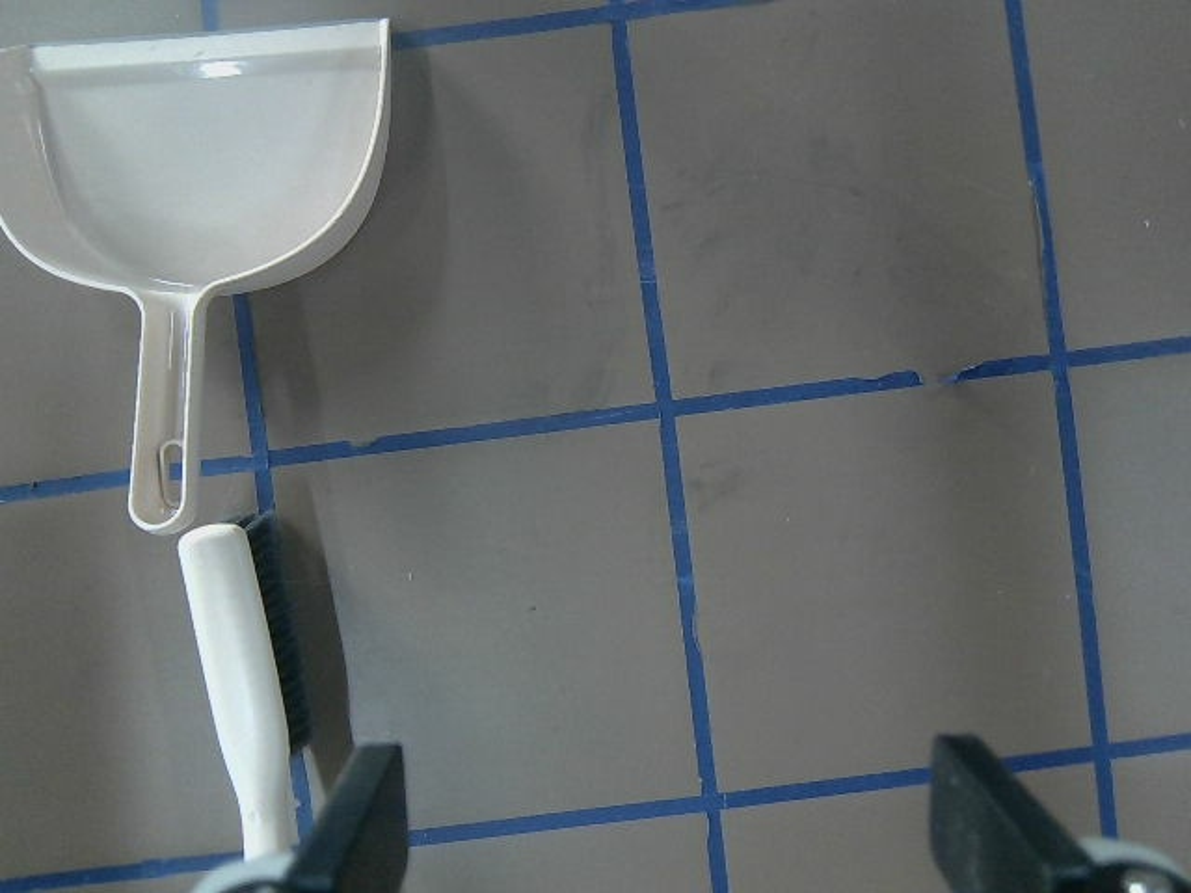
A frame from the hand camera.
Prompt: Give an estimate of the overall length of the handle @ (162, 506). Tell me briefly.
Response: Around 12.9 cm, longest side.

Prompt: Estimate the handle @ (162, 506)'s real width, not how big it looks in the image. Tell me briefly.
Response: Just about 3.3 cm.

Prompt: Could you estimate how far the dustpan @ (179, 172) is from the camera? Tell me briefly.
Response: Roughly 51.5 cm.

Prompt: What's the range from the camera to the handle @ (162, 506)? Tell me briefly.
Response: 46.5 cm, roughly.

